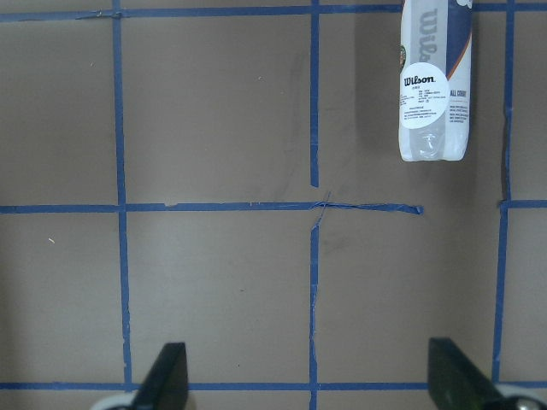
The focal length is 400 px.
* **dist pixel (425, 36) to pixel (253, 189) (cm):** 25.8
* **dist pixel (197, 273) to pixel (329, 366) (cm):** 21.1
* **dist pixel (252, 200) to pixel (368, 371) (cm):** 27.2
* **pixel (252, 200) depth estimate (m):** 0.503
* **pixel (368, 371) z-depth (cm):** 52.1
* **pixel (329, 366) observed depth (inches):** 20.5
